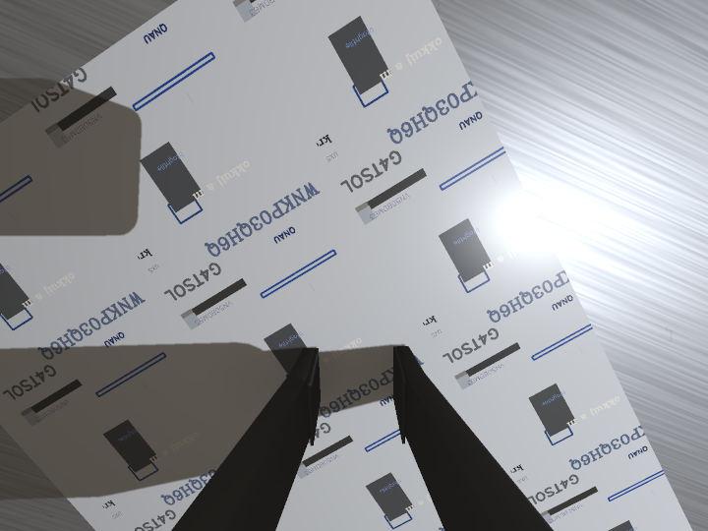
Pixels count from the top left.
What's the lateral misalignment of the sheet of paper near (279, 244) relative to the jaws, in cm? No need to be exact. left by 3 cm
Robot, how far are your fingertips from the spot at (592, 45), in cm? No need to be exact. about 14 cm
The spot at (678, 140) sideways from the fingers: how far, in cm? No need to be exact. right by 11 cm
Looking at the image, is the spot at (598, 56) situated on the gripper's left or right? right
